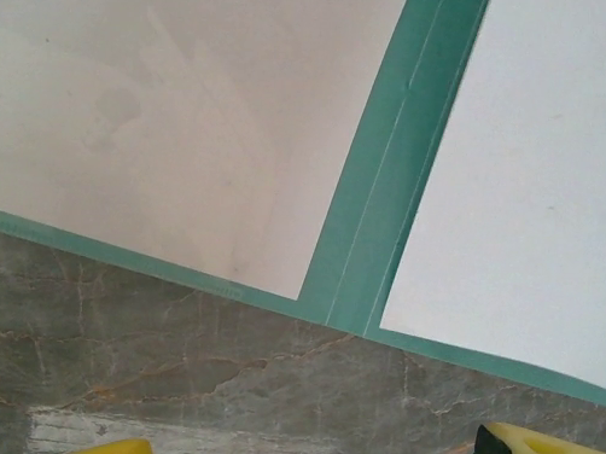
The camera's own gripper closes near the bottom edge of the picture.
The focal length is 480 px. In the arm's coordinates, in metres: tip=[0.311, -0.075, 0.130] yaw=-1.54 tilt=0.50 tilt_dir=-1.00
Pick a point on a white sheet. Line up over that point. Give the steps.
White sheet: at (552, 251)
Where the gripper would land: (193, 307)
Offset right in the image ≈ 0.201 m
Offset up in the image ≈ 0.008 m
Image right, in the arm's axes = (cos(yaw), sin(yaw)) = (cos(-1.54), sin(-1.54)) = (0.031, -1.000)
Image up, in the arm's axes = (-sin(yaw), cos(yaw)) = (1.000, 0.031)
Move = offset right × image right + offset up × image up = 0.201 × (0.031, -1.000) + 0.008 × (1.000, 0.031) = (0.014, -0.201) m
New position = tip + move = (0.311, -0.075) + (0.014, -0.201) = (0.325, -0.276) m
Distance to move = √(0.014² + (-0.201)²) = 0.201 m
Lined up before the move (within 0.02 m)? 0.201 ≥ 0.02, so no
